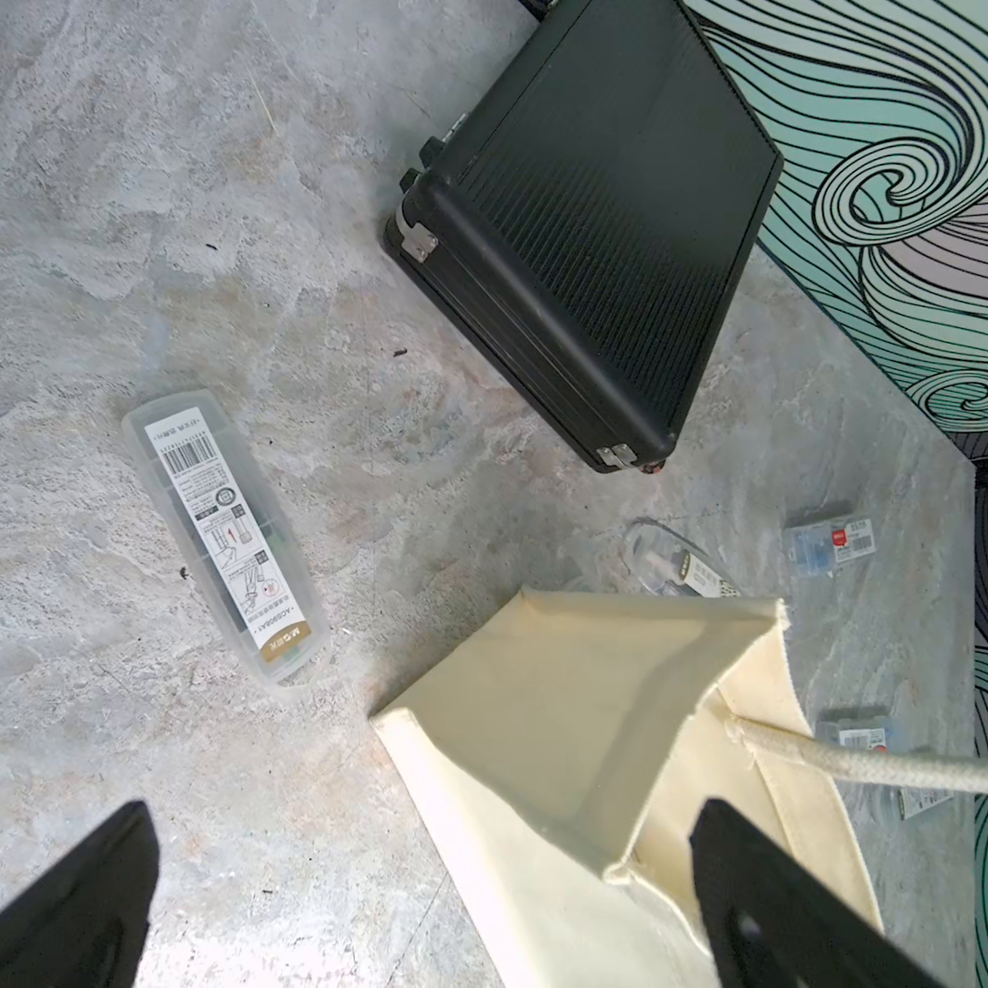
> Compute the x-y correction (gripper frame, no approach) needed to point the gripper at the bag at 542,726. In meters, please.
0.048 m to the right; 0.090 m down
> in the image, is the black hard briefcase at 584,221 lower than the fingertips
no
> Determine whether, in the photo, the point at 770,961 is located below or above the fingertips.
below
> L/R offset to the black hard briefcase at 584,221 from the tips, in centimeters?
9.5 cm to the right
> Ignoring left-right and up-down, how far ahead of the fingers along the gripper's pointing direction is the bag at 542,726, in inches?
4.0 in
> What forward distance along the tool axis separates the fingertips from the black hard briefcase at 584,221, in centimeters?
29.8 cm
